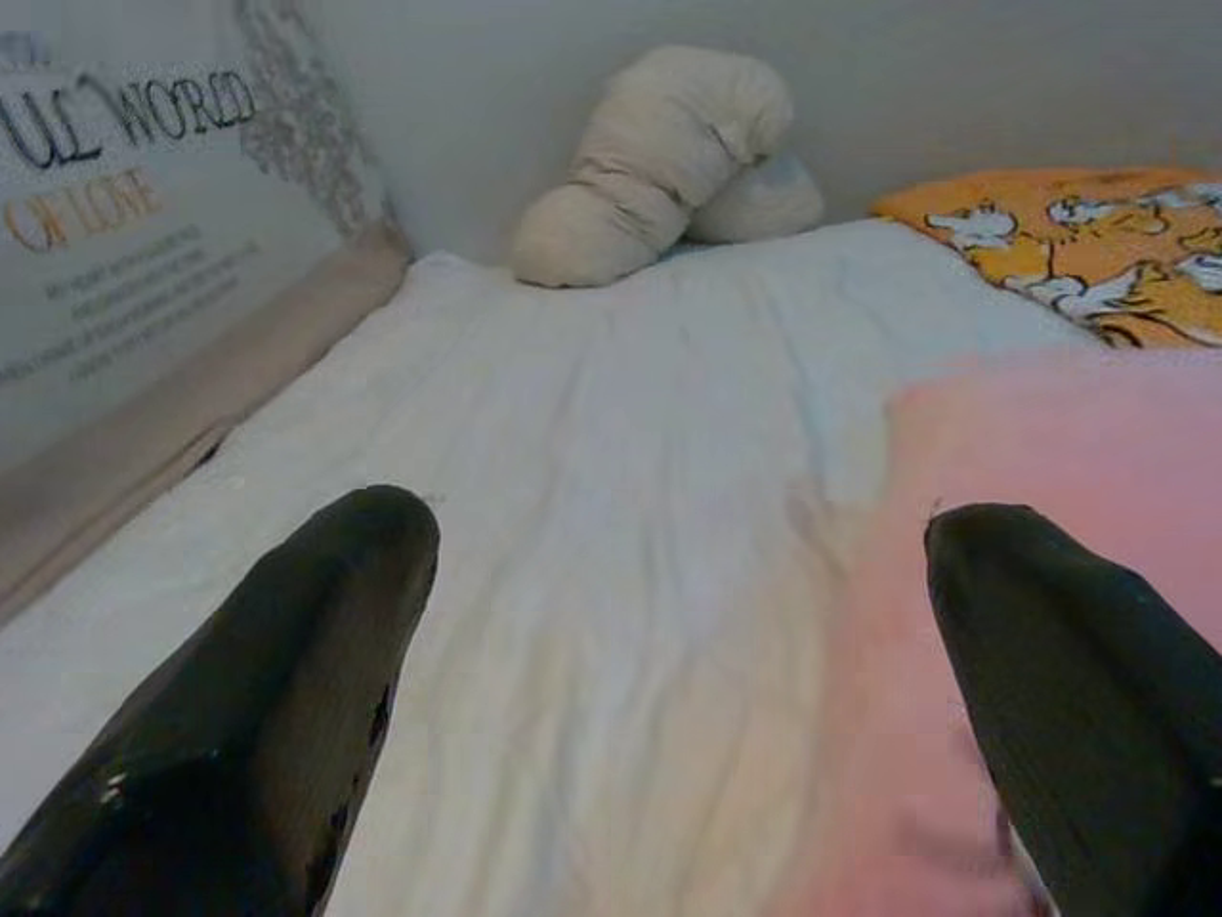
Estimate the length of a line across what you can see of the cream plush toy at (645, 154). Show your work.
Actual size ≈ 23.8 cm
Opposite edges: (622, 69), (670, 246)
Apparent size = √((670 − 622)² + (246 − 69)²) = 183 px
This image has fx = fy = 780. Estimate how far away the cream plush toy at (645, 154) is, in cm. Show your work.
Depth = focal length × actual size ÷ apparent size = 780 × 23.8 ÷ 183 = 101.4 cm
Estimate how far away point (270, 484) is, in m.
0.618
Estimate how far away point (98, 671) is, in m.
0.440
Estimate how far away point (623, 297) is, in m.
0.919
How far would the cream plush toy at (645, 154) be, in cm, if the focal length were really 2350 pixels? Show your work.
Depth = focal length × actual size ÷ apparent size = 2350 × 23.8 ÷ 183 = 305.6 cm
